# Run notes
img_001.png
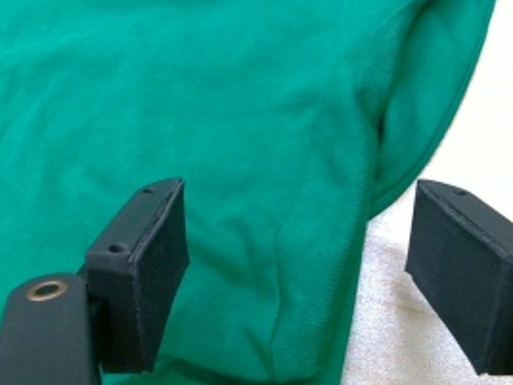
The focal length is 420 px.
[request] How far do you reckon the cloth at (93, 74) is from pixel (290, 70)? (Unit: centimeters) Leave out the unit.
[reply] 8.0
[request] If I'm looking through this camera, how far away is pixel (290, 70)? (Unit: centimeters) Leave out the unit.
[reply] 15.3
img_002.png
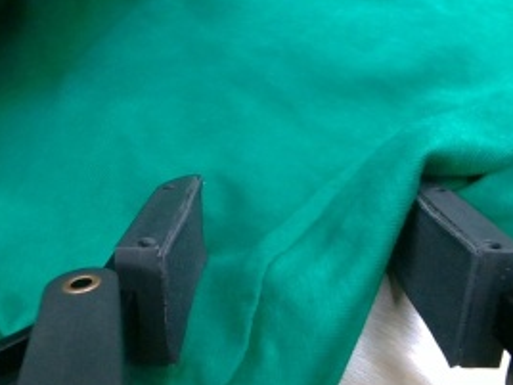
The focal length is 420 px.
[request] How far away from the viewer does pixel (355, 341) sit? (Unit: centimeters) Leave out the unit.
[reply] 8.0
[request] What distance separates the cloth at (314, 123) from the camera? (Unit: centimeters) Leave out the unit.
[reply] 11.2
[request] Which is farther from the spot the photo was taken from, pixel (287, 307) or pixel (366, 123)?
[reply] pixel (366, 123)
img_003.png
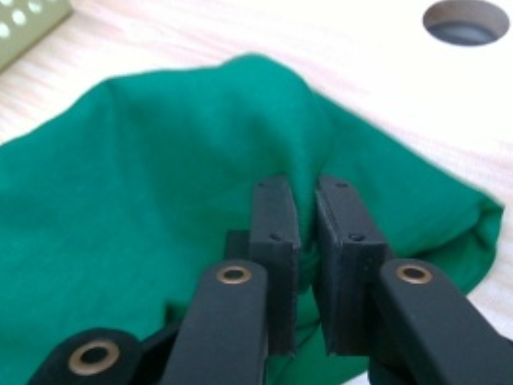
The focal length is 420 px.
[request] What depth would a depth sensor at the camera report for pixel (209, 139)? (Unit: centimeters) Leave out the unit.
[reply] 16.5
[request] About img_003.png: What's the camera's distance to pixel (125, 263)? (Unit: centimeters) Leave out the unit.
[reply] 17.6
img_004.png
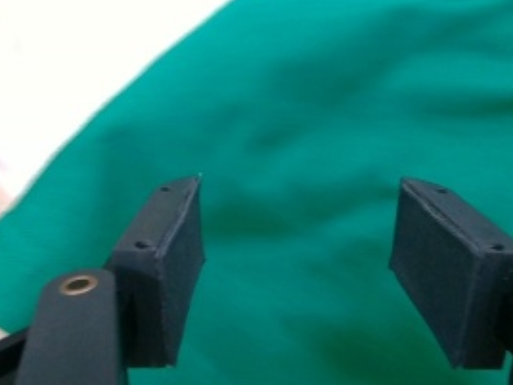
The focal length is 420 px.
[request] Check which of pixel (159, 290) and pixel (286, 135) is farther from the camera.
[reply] pixel (286, 135)
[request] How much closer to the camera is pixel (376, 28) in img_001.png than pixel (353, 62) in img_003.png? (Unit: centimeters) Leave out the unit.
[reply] 9.5
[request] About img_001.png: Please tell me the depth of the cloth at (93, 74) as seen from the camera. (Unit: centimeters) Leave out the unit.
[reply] 16.6
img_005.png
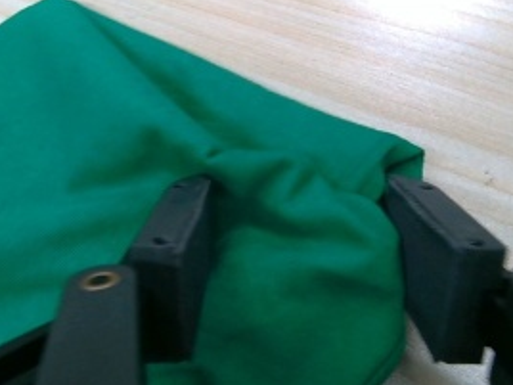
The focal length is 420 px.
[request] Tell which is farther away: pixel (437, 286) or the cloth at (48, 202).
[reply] cloth at (48, 202)
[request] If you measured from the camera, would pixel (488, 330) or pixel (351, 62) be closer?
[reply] pixel (488, 330)
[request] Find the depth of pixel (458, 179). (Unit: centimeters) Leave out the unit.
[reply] 11.7
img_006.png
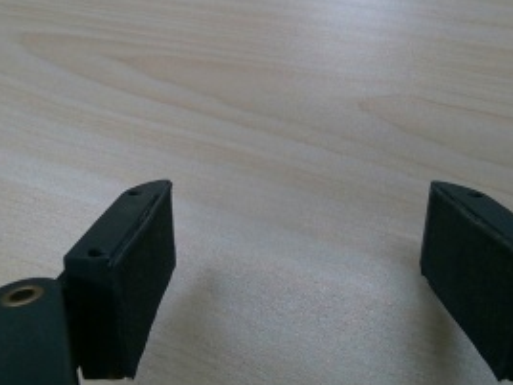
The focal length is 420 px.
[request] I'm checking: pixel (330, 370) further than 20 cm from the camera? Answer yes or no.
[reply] no
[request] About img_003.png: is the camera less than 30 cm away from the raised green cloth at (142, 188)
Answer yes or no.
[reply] yes
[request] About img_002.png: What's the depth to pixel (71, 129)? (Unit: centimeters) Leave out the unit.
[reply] 12.2
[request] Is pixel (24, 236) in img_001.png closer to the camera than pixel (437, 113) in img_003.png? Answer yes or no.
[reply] yes
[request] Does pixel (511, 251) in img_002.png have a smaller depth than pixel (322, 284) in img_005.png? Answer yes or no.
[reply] yes
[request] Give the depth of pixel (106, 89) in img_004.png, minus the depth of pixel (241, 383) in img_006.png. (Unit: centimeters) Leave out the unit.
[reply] 7.3
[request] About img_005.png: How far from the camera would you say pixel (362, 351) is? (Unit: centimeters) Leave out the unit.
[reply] 8.2
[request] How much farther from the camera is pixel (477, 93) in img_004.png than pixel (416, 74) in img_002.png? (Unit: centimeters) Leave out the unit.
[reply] 3.7
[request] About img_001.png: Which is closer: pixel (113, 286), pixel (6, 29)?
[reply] pixel (113, 286)
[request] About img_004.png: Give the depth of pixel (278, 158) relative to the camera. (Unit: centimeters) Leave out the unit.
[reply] 13.7
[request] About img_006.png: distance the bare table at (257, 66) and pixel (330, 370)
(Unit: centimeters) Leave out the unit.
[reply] 10.6
